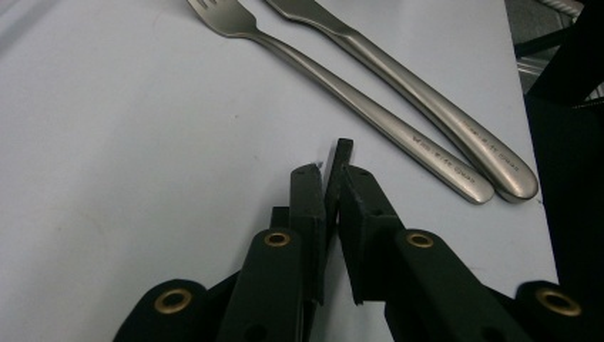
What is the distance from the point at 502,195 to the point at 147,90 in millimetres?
156

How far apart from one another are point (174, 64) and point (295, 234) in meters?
0.114

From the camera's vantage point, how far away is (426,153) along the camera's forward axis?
0.129 metres

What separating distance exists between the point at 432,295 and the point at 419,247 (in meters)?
0.014

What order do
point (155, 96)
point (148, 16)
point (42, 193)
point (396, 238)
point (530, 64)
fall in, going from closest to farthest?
point (396, 238) < point (42, 193) < point (155, 96) < point (148, 16) < point (530, 64)

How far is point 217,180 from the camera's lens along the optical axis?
0.119 meters

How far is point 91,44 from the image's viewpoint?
144mm

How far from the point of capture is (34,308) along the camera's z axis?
0.094 m

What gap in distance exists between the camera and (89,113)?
12.7 centimetres

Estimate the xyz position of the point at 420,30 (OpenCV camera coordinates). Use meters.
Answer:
(0.066, -0.078, 0.171)

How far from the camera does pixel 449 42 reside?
16.9 cm

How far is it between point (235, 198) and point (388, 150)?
67mm

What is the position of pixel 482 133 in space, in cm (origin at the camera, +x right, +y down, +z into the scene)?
(7.7, -1.6, 13.2)

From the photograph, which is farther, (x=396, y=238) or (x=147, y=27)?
(x=147, y=27)

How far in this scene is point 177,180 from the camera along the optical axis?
0.384ft

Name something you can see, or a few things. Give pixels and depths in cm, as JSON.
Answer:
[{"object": "fork handle", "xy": [371, 116], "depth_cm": 13.5}, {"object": "knife handle", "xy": [429, 107], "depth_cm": 13.9}]

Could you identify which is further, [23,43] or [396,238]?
[23,43]

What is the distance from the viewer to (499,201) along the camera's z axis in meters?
0.125
